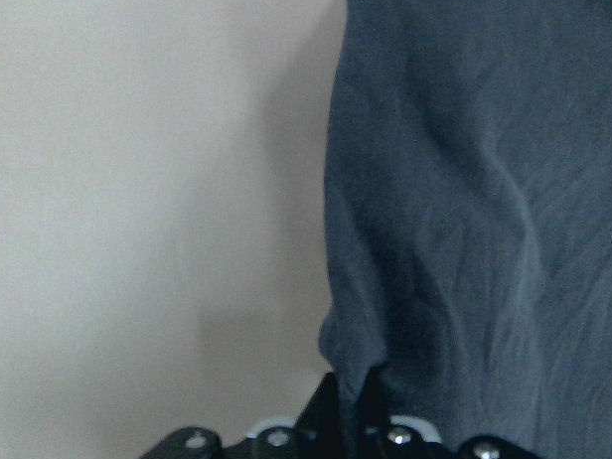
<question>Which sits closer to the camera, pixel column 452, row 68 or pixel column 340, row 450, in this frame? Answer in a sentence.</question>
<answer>Pixel column 340, row 450 is the nearer one.</answer>
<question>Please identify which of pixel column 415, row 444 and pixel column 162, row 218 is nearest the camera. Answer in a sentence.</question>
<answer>It looks like pixel column 415, row 444 is nearer.</answer>
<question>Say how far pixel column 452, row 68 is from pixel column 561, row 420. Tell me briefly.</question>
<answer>Approximately 15.9 cm.</answer>
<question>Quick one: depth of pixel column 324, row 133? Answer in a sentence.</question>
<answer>The camera is 19.1 cm from pixel column 324, row 133.</answer>
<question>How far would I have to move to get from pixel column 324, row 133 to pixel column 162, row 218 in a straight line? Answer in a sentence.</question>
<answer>It comes to 7.3 cm.</answer>
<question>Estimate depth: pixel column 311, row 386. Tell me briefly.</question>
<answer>Estimated at 18.7 cm.</answer>
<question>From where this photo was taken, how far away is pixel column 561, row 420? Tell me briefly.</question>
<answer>20.1 cm from the camera.</answer>
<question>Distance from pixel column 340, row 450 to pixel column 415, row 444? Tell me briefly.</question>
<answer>1.7 cm or so.</answer>
